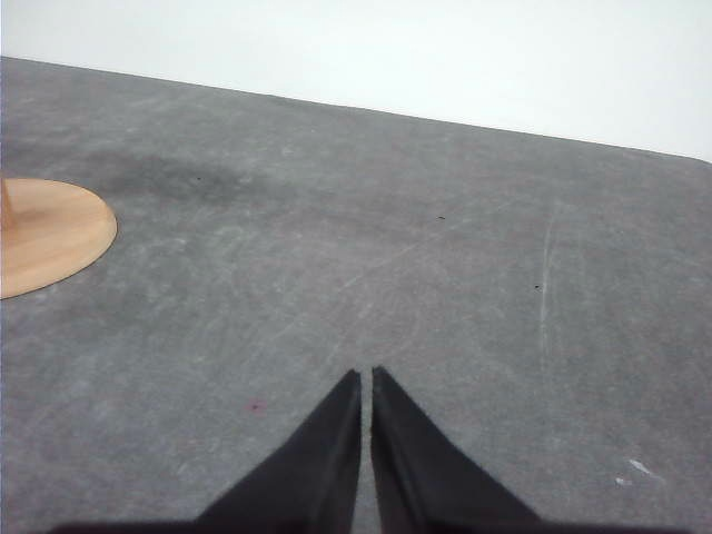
How far into the scene is the point at <101, 385>, counting from the camera? -> 25.7 cm
Given the point at <226, 285> and the point at <693, 48>, return the one farther from the camera. -> the point at <693, 48>
What's the range from the camera to the point at <658, 205>? -> 53.8 cm
Find which of the point at <580, 48> and the point at <642, 279> lies farther from the camera. -> the point at <580, 48>
Guess how far the point at <662, 384> is from the lens. -> 30.6 cm
Kindly provide the distance between the point at <658, 205> and the point at <642, 279>. -> 17.6 cm
